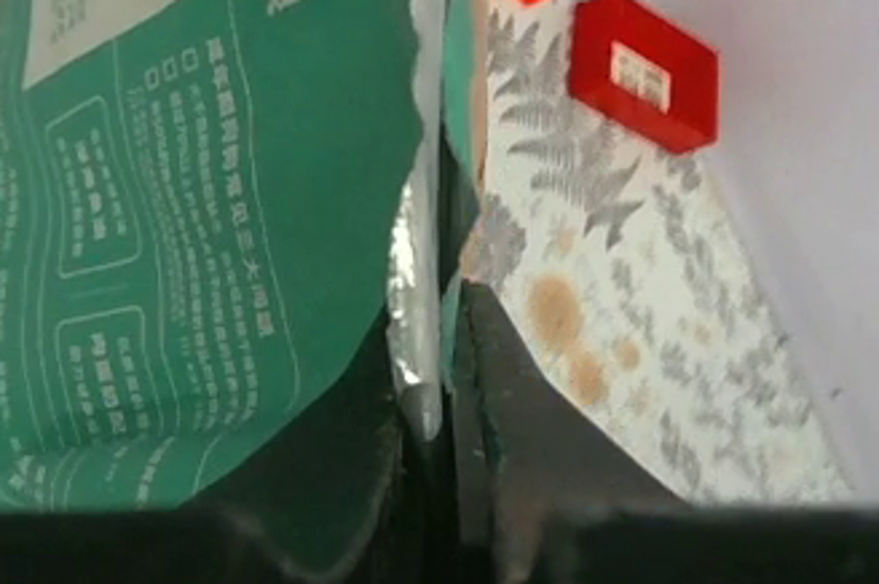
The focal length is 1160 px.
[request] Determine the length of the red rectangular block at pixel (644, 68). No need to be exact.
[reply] 11 centimetres.
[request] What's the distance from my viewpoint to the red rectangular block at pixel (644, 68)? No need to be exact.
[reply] 70 centimetres.
